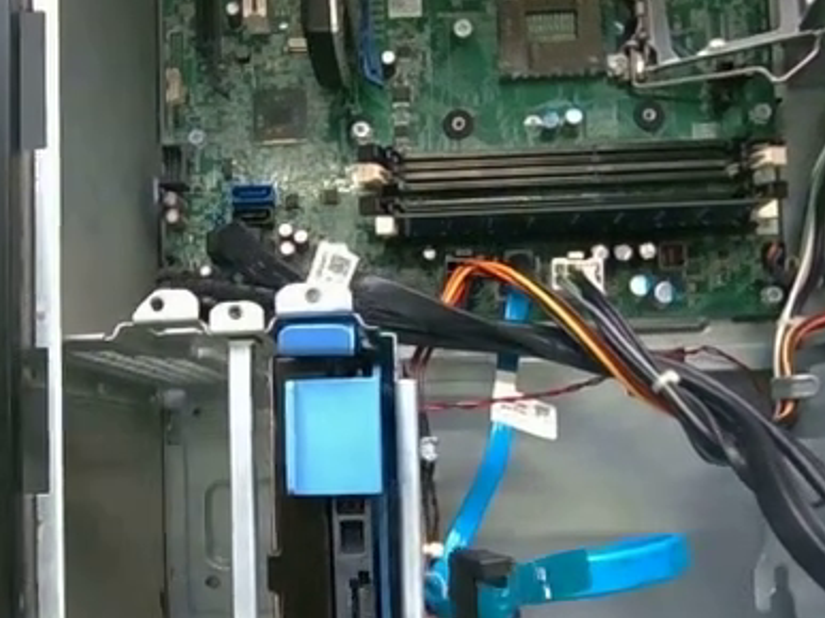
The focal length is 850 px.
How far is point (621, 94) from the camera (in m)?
0.332
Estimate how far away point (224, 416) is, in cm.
34.7
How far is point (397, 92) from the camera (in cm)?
33.6
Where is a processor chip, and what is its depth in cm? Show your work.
Position in the image: (553, 35)
Edge pixels: (500, 29), (602, 26)
Size in the image = √((602 − 500)² + (29 − 26)²) = 102 px
Physical size ≈ 4.0 cm
Depth = focal length × physical size / size in the image = 850 × 4.0 / 102 = 33.3 cm
